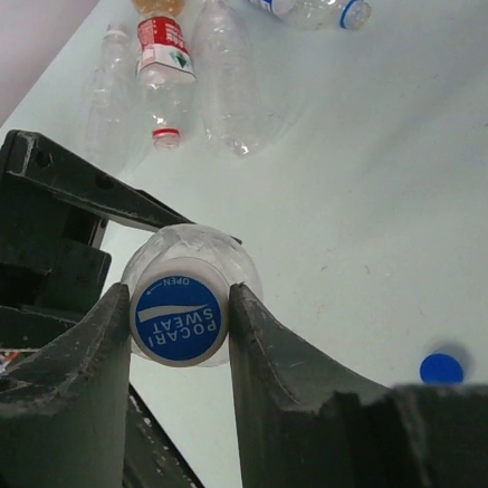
Query: If the blue cap near x=440, y=370 and the white bottle cap near x=180, y=295 were slid sideways until both sat on one line of sight from the camera, which would block the view of the other, the white bottle cap near x=180, y=295 or the blue cap near x=440, y=370?
Result: the white bottle cap
Query: If a cover slid in from the right edge of the image, would the blue cap near x=440, y=370 be hidden after or before the white bottle cap near x=180, y=295?
Result: before
Query: To correct an aim that landed on the blue cap near x=440, y=370 when the white bottle cap near x=180, y=295 was the target, which way in the image should it move, right or left?
Result: left
